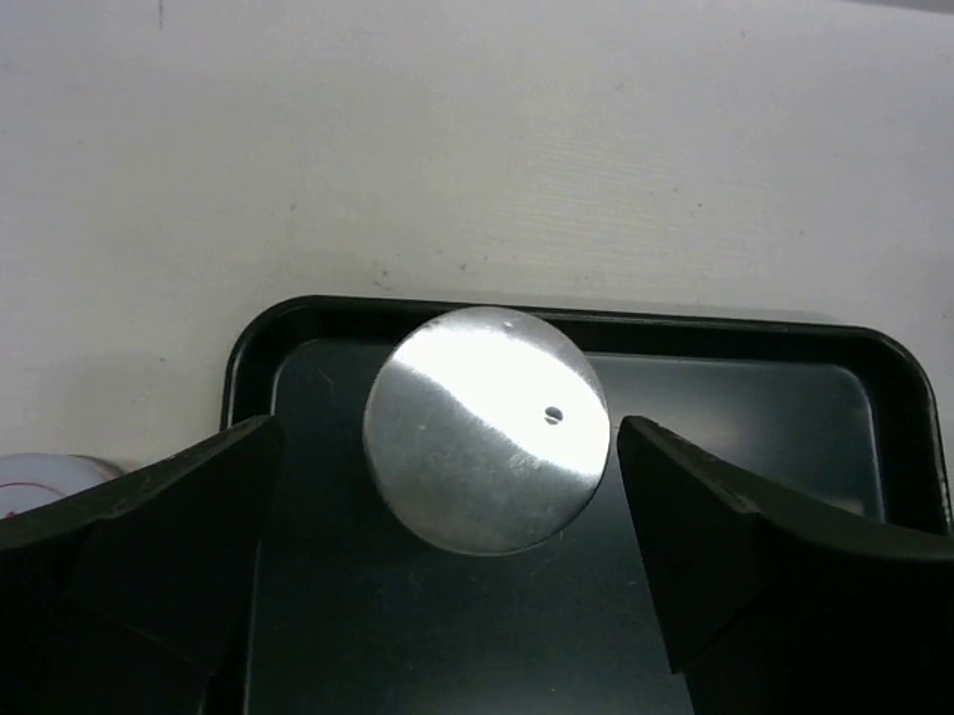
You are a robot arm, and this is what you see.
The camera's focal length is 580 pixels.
Which way to the tray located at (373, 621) from the tool tip, left or right? Answer: Left.
What distance separates the tray from the camera in centimetres? Roughly is fine. Spell it out. Answer: Twenty-six centimetres.
